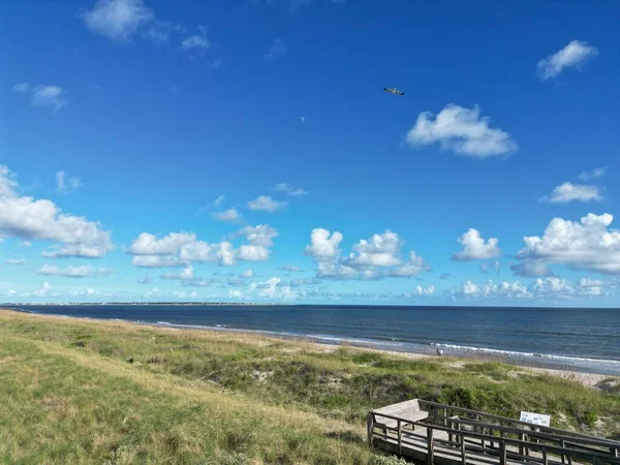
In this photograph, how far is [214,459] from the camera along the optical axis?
11516 millimetres

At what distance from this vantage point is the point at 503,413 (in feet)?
61.0

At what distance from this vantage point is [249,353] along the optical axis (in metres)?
31.9

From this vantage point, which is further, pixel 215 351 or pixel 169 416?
pixel 215 351

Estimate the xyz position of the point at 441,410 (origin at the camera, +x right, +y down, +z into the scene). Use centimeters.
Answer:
(572, 774, 1911)

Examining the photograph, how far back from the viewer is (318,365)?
26.1 meters

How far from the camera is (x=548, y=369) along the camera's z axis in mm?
33438

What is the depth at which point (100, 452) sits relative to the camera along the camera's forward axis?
1252cm

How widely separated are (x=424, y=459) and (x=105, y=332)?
4456 cm

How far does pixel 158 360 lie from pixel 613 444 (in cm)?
2703

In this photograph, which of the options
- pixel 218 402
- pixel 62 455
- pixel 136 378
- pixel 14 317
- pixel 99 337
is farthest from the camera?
pixel 14 317

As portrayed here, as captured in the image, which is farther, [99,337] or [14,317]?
[14,317]

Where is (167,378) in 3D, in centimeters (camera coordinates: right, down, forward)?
(-763, 785, 2362)

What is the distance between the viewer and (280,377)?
2500cm

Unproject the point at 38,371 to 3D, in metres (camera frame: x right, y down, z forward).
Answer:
(-13.10, 6.71, 21.25)

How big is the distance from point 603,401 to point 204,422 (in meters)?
17.2

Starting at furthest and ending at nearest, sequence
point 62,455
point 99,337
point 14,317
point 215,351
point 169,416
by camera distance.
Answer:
1. point 14,317
2. point 99,337
3. point 215,351
4. point 169,416
5. point 62,455

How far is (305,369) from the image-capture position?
25.8m

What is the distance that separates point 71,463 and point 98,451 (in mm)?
1018

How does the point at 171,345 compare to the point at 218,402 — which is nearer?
the point at 218,402

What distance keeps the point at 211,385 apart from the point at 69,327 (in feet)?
121

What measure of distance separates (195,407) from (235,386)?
9051 millimetres

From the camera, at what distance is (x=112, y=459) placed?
39.3ft
